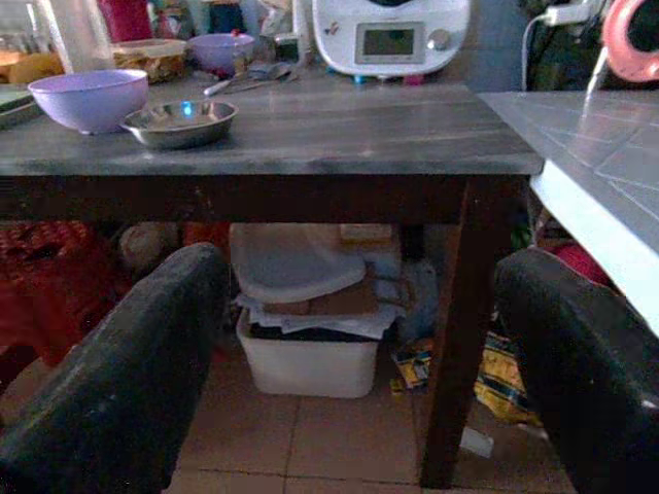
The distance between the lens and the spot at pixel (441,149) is 42.3 cm.
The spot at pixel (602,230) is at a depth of 30.8 cm.
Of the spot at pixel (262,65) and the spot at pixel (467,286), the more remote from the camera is the spot at pixel (262,65).
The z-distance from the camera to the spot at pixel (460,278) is 49.9 cm.
